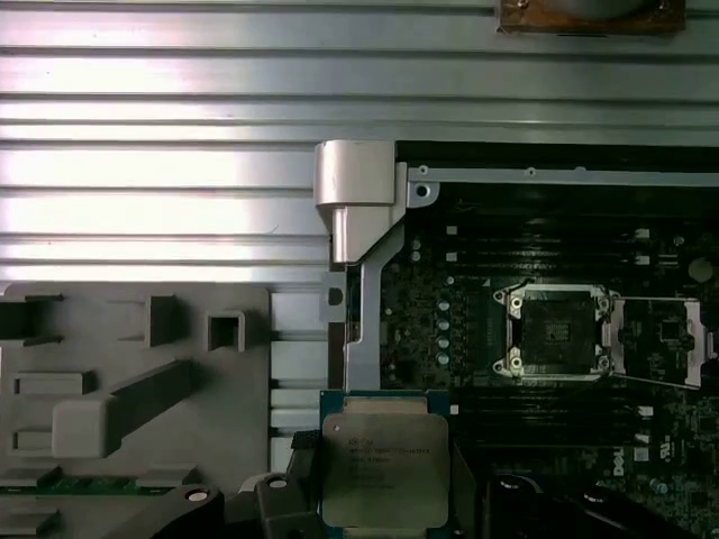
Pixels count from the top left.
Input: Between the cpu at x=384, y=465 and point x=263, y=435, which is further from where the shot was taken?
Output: point x=263, y=435
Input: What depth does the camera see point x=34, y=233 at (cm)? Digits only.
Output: 37.1
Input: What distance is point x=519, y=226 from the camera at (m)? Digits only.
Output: 0.351
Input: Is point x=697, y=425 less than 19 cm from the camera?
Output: no
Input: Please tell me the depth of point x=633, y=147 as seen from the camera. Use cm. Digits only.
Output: 20.3
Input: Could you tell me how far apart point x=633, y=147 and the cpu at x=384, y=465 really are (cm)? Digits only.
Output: 17.8
